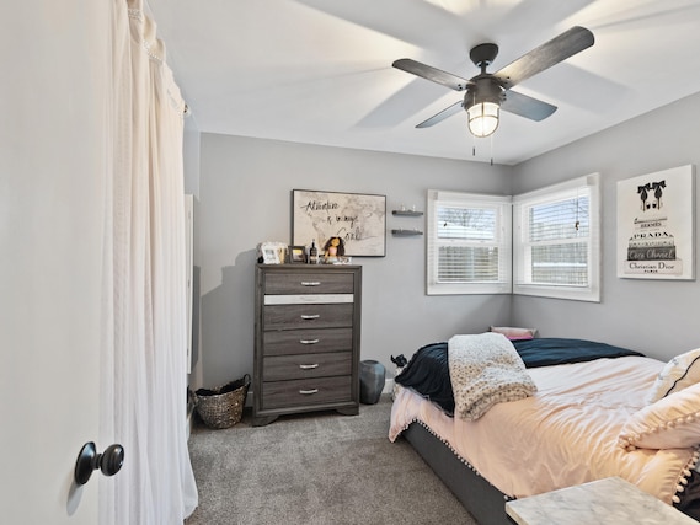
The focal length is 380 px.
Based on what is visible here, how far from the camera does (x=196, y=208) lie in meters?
3.38

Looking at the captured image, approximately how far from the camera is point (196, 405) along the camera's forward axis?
315 centimetres

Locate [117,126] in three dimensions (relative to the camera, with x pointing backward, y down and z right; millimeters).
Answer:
(-1242, -431, -731)

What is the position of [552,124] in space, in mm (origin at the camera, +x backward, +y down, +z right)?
(-3168, -1157, 1709)

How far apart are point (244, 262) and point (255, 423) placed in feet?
4.56

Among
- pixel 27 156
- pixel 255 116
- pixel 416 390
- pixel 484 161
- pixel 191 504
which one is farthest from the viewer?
pixel 484 161

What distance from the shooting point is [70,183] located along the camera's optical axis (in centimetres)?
66

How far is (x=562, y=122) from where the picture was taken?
122 inches

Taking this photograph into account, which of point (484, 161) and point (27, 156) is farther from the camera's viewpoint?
point (484, 161)

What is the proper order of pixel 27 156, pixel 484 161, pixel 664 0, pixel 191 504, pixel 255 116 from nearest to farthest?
1. pixel 27 156
2. pixel 664 0
3. pixel 191 504
4. pixel 255 116
5. pixel 484 161

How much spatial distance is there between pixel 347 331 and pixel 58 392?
108 inches

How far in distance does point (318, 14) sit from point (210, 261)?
2.31 m

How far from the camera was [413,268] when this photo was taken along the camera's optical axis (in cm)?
402

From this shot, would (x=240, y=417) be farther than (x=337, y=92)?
Yes

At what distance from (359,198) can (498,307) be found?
78.6 inches

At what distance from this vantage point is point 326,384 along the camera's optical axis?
3262 mm

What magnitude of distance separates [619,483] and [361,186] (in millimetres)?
3259

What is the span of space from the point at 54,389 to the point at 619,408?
6.84 ft

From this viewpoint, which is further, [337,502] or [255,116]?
[255,116]

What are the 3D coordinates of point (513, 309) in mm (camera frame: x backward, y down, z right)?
(-4287, 530, 1859)

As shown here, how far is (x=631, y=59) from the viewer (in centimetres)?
214

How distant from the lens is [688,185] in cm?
255

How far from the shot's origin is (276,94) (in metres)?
2.71
